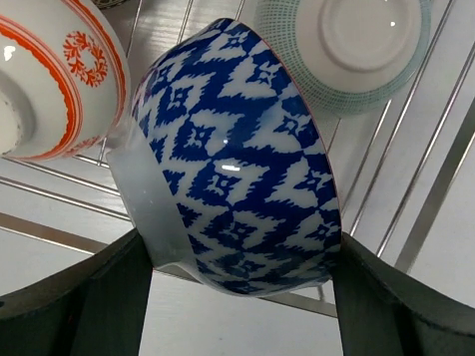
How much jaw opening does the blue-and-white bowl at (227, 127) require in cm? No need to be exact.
7 centimetres
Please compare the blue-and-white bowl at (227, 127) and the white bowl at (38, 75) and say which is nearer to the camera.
The blue-and-white bowl
